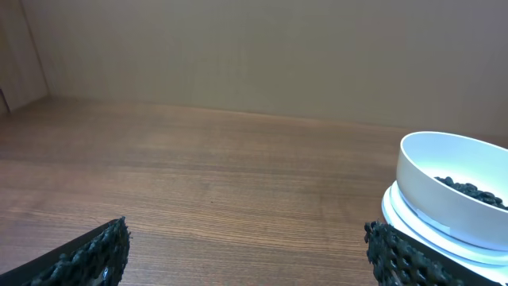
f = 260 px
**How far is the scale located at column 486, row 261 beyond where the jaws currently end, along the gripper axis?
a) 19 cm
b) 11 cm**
b)

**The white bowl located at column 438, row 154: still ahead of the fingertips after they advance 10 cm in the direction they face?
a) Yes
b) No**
a)

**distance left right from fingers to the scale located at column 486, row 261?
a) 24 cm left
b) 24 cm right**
b)

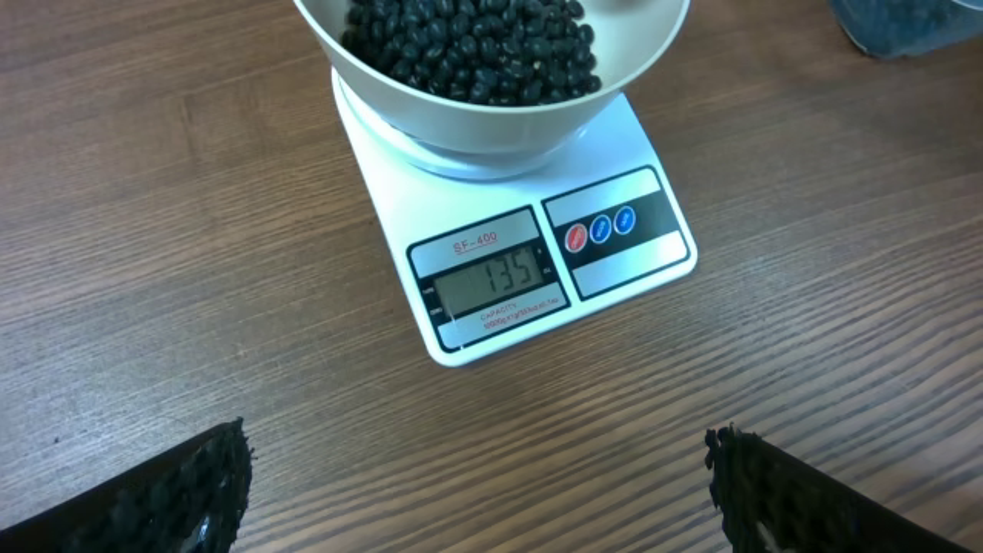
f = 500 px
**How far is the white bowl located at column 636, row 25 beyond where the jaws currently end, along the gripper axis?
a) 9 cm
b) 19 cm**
b)

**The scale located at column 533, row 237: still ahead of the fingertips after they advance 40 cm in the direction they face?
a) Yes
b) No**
b)

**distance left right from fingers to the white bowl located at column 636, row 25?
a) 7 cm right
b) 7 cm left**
a)

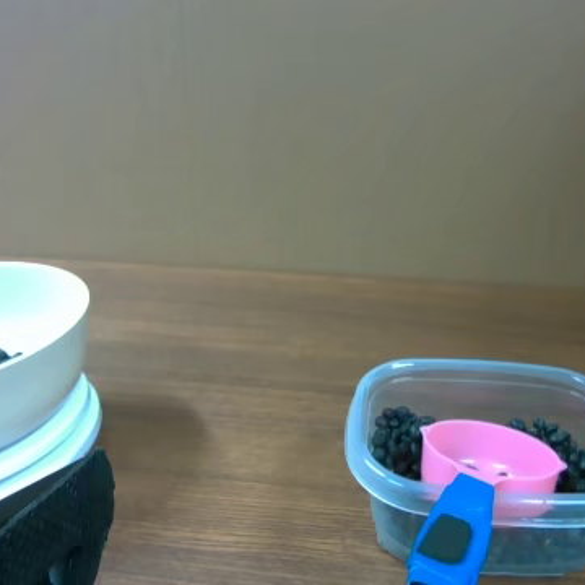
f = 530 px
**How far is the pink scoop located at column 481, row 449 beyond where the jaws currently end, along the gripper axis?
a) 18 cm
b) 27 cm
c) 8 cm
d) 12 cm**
a)

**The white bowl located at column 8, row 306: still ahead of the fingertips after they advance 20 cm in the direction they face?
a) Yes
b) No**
a)

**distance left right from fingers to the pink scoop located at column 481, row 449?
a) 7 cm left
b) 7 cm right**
b)

